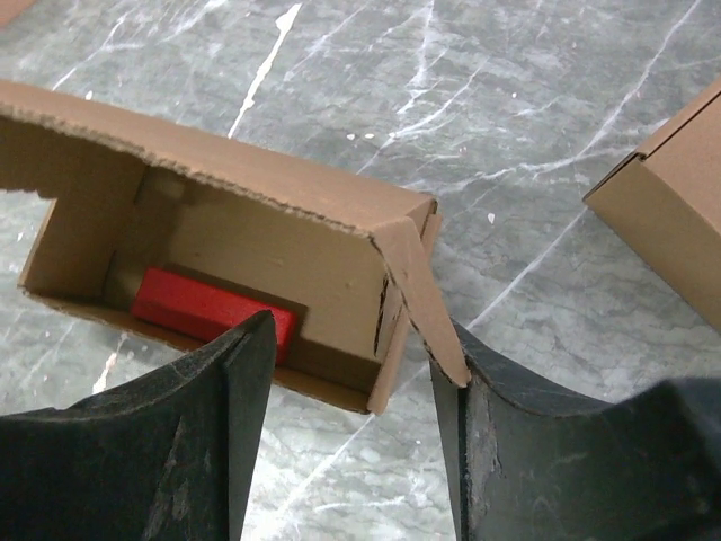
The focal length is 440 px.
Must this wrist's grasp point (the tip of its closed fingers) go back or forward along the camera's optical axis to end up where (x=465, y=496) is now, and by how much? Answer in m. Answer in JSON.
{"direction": "back", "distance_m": 0.049}

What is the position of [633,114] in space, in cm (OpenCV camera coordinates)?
(15.0, -8.6, 24.8)

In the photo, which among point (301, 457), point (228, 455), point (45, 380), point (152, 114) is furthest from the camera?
point (152, 114)

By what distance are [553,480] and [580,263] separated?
202 millimetres

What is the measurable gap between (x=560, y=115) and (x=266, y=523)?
273 millimetres

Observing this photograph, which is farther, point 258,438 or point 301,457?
point 301,457

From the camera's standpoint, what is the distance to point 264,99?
0.885ft

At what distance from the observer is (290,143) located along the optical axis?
10.34 inches

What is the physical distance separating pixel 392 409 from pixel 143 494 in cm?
17.7

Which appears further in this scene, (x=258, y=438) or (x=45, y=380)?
(x=45, y=380)

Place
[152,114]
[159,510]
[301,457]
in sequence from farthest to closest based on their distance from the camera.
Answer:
[152,114]
[301,457]
[159,510]

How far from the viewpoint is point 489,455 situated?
82mm

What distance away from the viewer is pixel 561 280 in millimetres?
235

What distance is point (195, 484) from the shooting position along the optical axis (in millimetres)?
83

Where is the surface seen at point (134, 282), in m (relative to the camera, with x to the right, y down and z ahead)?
(-0.135, 0.009, 0.253)

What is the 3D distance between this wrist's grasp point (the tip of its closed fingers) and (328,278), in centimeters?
9.6

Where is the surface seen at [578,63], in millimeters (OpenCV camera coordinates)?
(122, -119, 256)

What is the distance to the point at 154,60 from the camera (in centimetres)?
28.2

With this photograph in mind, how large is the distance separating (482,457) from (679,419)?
0.180ft

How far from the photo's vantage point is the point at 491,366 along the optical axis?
0.095 meters

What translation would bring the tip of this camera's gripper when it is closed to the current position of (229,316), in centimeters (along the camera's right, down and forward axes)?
(-6.9, 0.8, 8.0)

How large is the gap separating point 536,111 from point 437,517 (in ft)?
0.741

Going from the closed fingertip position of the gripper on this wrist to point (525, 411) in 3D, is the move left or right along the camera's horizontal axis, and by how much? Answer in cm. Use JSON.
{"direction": "right", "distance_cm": 2.6}

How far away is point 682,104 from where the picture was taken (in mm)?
246

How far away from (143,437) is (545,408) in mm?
61

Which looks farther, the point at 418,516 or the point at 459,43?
the point at 459,43

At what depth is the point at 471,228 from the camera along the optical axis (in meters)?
0.244
